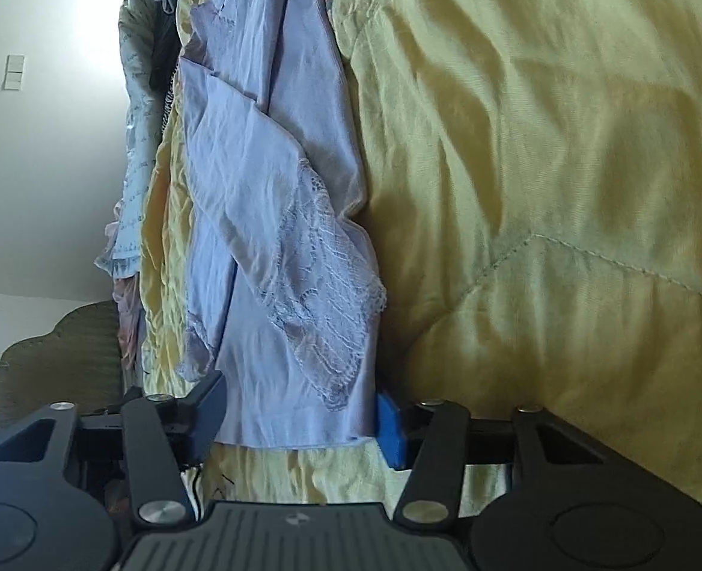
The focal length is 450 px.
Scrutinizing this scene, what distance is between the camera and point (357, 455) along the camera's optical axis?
169 millimetres

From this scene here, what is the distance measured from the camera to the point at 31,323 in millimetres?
1863

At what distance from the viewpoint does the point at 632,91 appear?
7.9 cm

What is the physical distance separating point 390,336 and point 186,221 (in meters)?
0.378

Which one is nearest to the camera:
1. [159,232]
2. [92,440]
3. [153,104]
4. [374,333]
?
[92,440]

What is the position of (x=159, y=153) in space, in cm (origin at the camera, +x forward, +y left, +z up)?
(71.2, 33.2, 23.4)

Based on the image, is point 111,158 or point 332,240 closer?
point 332,240

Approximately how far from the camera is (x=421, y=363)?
145mm

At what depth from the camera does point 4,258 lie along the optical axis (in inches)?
73.10

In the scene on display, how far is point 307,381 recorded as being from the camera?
20.1 cm

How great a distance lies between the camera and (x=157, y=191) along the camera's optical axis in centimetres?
70.2

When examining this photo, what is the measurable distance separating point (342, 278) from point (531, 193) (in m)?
0.083

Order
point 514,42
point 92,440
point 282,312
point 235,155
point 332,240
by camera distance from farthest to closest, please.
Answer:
point 235,155 > point 282,312 > point 332,240 > point 514,42 > point 92,440

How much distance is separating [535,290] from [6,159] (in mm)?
2386

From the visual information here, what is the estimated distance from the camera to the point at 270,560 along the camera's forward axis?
48 millimetres

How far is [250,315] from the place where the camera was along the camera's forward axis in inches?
10.65

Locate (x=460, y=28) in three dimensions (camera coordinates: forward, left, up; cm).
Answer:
(12.7, -3.8, 8.3)

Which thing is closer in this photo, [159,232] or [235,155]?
[235,155]

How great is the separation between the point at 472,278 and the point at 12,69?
2.323 m

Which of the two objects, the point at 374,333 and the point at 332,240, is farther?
the point at 332,240

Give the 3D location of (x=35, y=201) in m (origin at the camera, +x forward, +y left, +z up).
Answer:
(1.823, 1.571, 0.422)

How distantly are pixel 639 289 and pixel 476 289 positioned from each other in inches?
2.05

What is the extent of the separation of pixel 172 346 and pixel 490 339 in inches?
18.02
